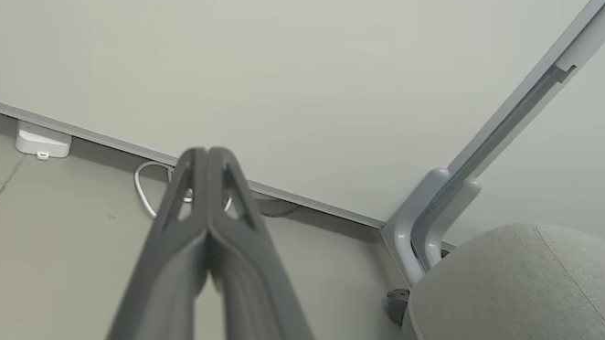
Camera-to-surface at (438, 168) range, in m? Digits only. 0.923
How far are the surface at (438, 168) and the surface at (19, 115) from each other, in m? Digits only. 0.778
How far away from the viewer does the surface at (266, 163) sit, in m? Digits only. 0.845
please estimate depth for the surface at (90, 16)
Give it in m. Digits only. 0.614
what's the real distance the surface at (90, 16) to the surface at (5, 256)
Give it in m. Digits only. 0.370
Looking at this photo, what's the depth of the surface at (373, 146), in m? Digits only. 0.861
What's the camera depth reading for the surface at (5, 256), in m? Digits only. 0.573
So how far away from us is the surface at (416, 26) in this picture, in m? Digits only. 0.724
